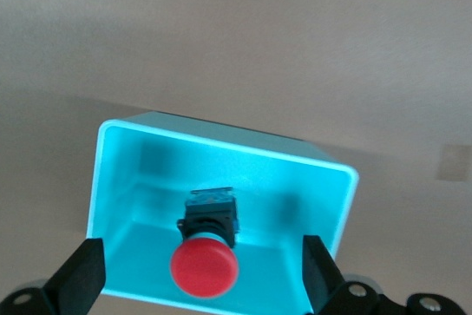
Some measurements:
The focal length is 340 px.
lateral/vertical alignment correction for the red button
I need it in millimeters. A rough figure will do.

3 mm left; 27 mm down.

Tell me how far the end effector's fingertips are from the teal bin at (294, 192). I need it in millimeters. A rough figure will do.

124 mm.

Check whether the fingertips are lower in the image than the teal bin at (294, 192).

Yes.

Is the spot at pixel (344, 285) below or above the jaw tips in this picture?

Below.

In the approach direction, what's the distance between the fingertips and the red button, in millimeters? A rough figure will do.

29 mm.

